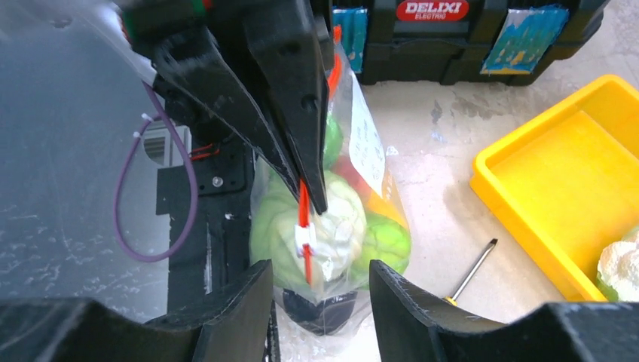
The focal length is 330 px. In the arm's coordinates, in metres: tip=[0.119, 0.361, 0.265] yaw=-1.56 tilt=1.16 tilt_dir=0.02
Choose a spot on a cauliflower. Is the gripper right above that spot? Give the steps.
Cauliflower: pixel (618, 267)
Going straight down, the gripper lands at: (323, 306)
Gap right in the picture ≈ 0.309 m
Gap up in the picture ≈ 0.033 m
Picture right, in the arm's axes = (cos(yaw), sin(yaw)) = (cos(-1.56), sin(-1.56)) = (0.011, -1.000)
Picture up, in the arm's axes = (-sin(yaw), cos(yaw)) = (1.000, 0.011)
Move = gap right × picture right + gap up × picture up = 0.309 × (0.011, -1.000) + 0.033 × (1.000, 0.011) = (0.036, -0.309) m
Target = tip + move = (0.119, 0.361) + (0.036, -0.309) = (0.155, 0.052) m
Distance to move = √(0.036² + (-0.309)²) = 0.311 m
Lined up (within 0.02 m)? 0.311 ≥ 0.02, so no
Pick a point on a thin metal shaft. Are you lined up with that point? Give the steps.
Thin metal shaft: pixel (493, 241)
Going straight down, the gripper lands at: (323, 306)
Gap right in the picture ≈ 0.209 m
Gap up in the picture ≈ 0.073 m
Picture right, in the arm's axes = (cos(yaw), sin(yaw)) = (cos(-1.56), sin(-1.56)) = (0.011, -1.000)
Picture up, in the arm's axes = (-sin(yaw), cos(yaw)) = (1.000, 0.011)
Move = gap right × picture right + gap up × picture up = 0.209 × (0.011, -1.000) + 0.073 × (1.000, 0.011) = (0.075, -0.208) m
Target = tip + move = (0.119, 0.361) + (0.075, -0.208) = (0.194, 0.153) m
Distance to move = √(0.075² + (-0.208)²) = 0.221 m
Lined up (within 0.02 m)? 0.221 ≥ 0.02, so no
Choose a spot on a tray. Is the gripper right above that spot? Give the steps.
Tray: pixel (555, 179)
Going straight down, the gripper lands at: (323, 306)
Gap right in the picture ≈ 0.310 m
Gap up in the picture ≈ 0.157 m
Picture right, in the arm's axes = (cos(yaw), sin(yaw)) = (cos(-1.56), sin(-1.56)) = (0.011, -1.000)
Picture up, in the arm's axes = (-sin(yaw), cos(yaw)) = (1.000, 0.011)
Move = gap right × picture right + gap up × picture up = 0.310 × (0.011, -1.000) + 0.157 × (1.000, 0.011) = (0.160, -0.308) m
Target = tip + move = (0.119, 0.361) + (0.160, -0.308) = (0.279, 0.053) m
Distance to move = √(0.160² + (-0.308)²) = 0.347 m
Lined up (within 0.02 m)? 0.347 ≥ 0.02, so no
